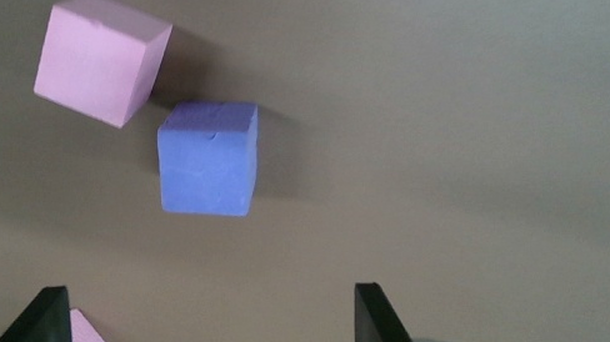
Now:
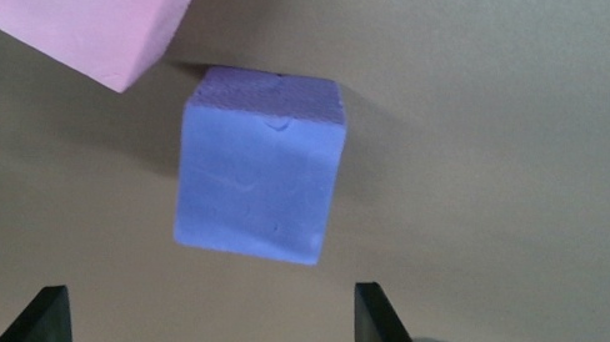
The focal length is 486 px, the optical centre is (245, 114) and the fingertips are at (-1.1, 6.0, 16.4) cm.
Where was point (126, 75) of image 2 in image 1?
[123, 117]
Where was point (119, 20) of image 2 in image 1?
[115, 89]
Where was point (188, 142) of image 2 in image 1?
[161, 152]
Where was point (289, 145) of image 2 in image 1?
[217, 147]
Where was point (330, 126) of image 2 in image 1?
[238, 133]
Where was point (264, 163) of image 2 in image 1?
[206, 159]
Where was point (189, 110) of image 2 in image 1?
[159, 133]
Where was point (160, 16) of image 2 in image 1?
[138, 83]
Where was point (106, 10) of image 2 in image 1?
[108, 84]
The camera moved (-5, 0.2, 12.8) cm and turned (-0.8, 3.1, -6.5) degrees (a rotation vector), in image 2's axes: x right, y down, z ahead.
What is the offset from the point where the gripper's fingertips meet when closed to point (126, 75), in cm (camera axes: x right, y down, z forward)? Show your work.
In image 1: (123, 117)
Lens distortion: small
Corrected for the turn = (123, 117) rotated by (0.8, -3.1, 6.5) degrees = (96, 95)
Disparity in x = 96 - 126 = -30 px
Pixels from centre = 96 - 245 = -149 px
Depth = (focal length * move right - pixels from centre * move ahead) / disparity = (486 * (-5) - (-149) * 12.8) / (-30) = (-2430 - (-1907.2)) / (-30) = -522.8 / (-30) = 17.4 cm
Right of the camera = (x - centre x) * depth / focal length = (126 - 245) * 17.4 / 486 = -4.3 cm
Down from the camera = (y - centre y) * depth / focal length = (75 - 114) * 17.4 / 486 = -1.4 cm
From the fingertips = (right, down, depth) - fingertips = (-4.3, -1.4, 17.4) - (-1.1, 6.0, 16.4) = (-3.2, -7.4, 1.0) cm
Between the fingers? no
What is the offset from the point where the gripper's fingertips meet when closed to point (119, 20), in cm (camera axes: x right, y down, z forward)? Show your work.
In image 1: (115, 89)
Lens distortion: small
Corrected for the turn = (115, 89) rotated by (0.8, -3.1, 6.5) degrees = (90, 65)
Disparity in y = 65 - 20 = 45 px
Pixels from centre = 65 - 114 = -49 px
Depth = (focal length * move down - pixels from centre * move ahead) / disparity = (486 * 0.2 - (-49) * 12.8) / 45 = (97.2 - (-627.2)) / 45 = 724.4 / 45 = 16.1 cm
Right of the camera = (x - centre x) * depth / focal length = (119 - 245) * 16.1 / 486 = -4.2 cm
Down from the camera = (y - centre y) * depth / focal length = (20 - 114) * 16.1 / 486 = -3.1 cm
From the fingertips = (right, down, depth) - fingertips = (-4.2, -3.1, 16.1) - (-1.1, 6.0, 16.4) = (-3.1, -9.1, -0.3) cm
Between the fingers? no
